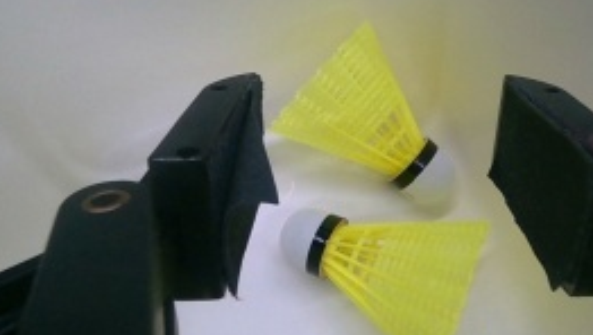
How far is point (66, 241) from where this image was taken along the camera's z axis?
0.232 ft

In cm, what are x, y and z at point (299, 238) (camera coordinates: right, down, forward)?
(0.2, 2.9, 20.7)

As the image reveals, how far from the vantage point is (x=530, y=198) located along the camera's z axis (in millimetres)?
96

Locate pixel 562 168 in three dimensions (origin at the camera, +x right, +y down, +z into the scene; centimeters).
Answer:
(4.8, 0.0, 8.4)

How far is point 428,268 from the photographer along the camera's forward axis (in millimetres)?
181

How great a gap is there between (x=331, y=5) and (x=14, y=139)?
5.15 inches

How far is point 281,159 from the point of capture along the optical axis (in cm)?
24.0

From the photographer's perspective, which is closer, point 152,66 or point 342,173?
point 152,66

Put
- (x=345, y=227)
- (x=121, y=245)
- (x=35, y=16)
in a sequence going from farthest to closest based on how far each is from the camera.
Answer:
(x=345, y=227) → (x=35, y=16) → (x=121, y=245)

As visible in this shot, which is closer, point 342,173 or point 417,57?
point 417,57

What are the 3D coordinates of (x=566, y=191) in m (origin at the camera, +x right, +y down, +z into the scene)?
(0.049, 0.004, 0.083)

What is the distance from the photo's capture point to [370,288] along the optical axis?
19.3cm

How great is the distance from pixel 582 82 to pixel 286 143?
0.467ft

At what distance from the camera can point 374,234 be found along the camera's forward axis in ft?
0.616

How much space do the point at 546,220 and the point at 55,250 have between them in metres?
0.083

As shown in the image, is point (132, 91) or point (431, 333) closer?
point (431, 333)

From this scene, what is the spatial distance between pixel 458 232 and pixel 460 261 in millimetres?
11

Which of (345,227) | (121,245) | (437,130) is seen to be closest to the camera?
(121,245)

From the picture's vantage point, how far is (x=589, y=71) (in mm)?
123

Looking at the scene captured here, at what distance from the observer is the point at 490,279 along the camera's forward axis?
21.4cm

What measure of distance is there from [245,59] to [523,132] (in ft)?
0.483

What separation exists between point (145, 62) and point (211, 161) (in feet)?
0.454

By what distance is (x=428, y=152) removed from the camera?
0.212m
